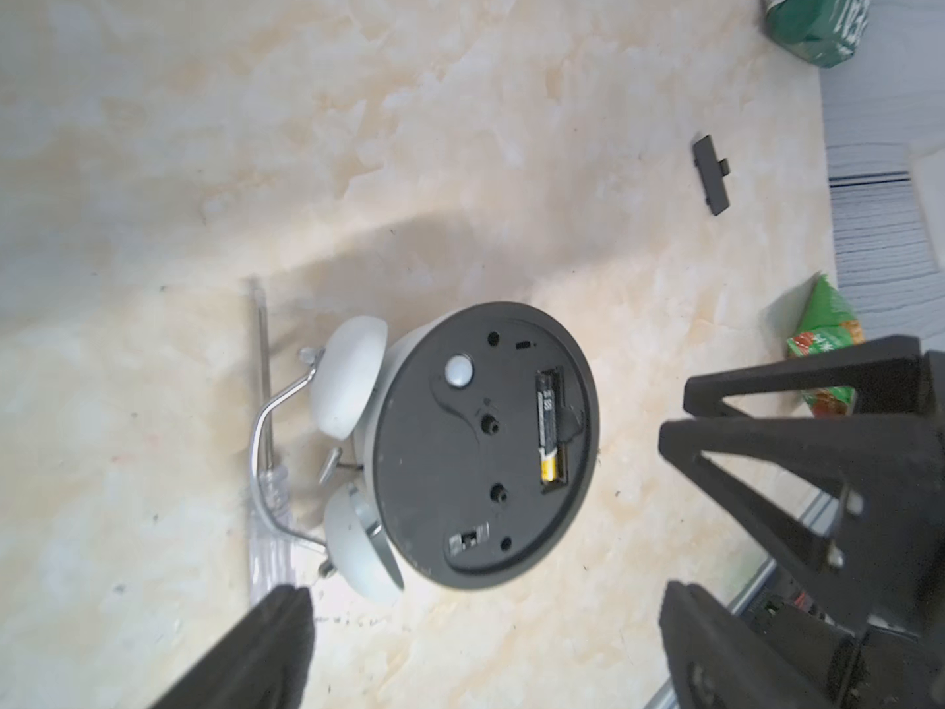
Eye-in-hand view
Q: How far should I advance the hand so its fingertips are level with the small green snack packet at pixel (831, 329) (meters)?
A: Estimated 0.274 meters.
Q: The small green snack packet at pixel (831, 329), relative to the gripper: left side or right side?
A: Right, that's it.
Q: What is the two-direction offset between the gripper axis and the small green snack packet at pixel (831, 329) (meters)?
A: The gripper should go 0.302 meters to the right and 0.071 meters down.
